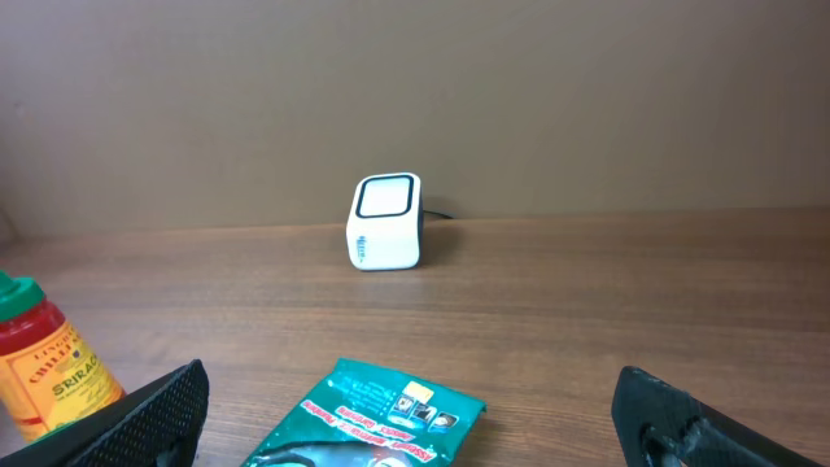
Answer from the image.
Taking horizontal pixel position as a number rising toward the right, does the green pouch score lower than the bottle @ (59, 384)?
No.

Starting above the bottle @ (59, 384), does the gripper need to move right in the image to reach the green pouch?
Yes.

